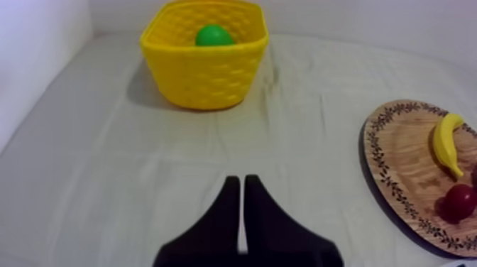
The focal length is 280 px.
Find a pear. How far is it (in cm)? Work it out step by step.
Location: (214, 36)
Opposite edges: (196, 35), (229, 35)
Size in pixels = 229 - 196 = 33 px
Actual size ≈ 6.3 cm
Distance = focal length * actual size / size in pixels = 280 * 6.3 / 33 = 53.5 cm
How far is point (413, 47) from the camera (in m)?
0.663
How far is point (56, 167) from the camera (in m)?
0.349
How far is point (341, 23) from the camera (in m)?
0.639
